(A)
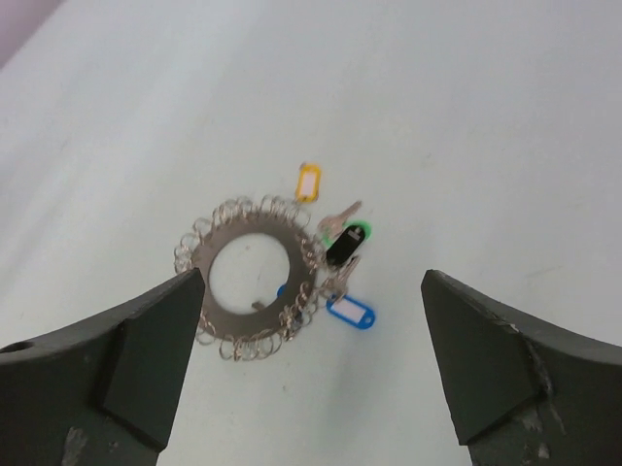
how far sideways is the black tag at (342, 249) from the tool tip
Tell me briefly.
I'd say 3 centimeters to the right.
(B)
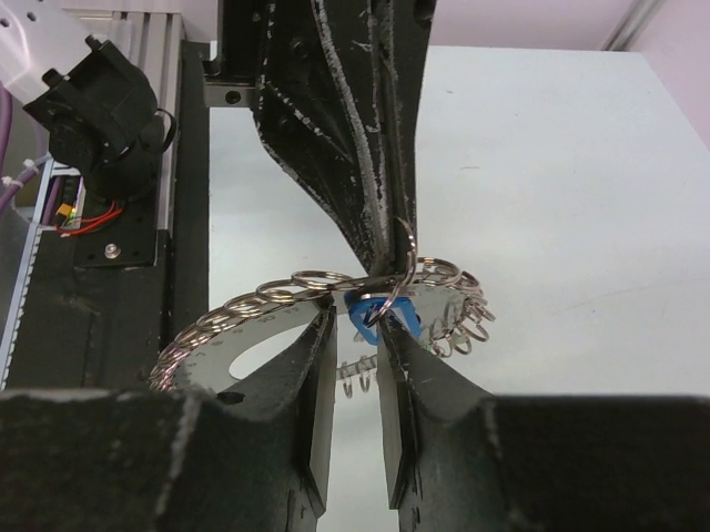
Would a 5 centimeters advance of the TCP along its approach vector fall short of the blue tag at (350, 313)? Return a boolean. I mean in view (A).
true
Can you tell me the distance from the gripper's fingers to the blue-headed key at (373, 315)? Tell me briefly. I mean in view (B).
About 1 centimeter from the blue-headed key at (373, 315).
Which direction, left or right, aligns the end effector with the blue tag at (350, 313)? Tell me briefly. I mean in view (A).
Right, that's it.
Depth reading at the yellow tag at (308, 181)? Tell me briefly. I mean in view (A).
Roughly 43 centimeters.
